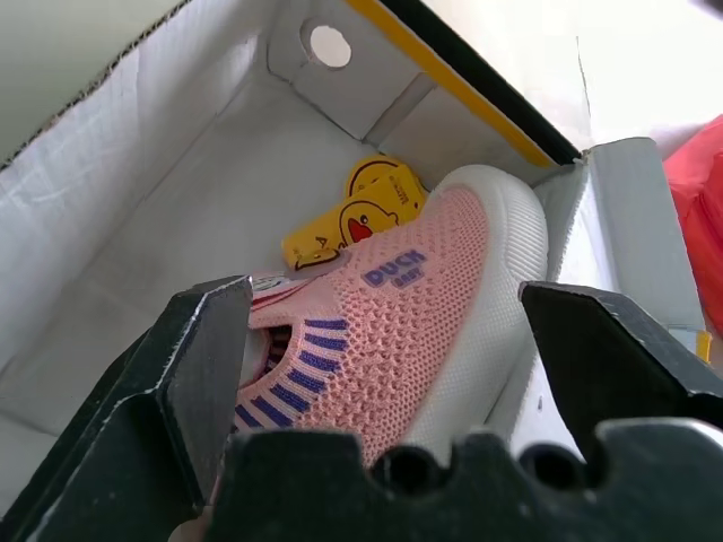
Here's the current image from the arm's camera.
Give a pixel on the pink knit shoes, and its distance along the optical axis in millimetres. (418, 328), 118 mm
At which pixel can you see a yellow duck tag, and how far away, in millimetres? (356, 215), 181 mm
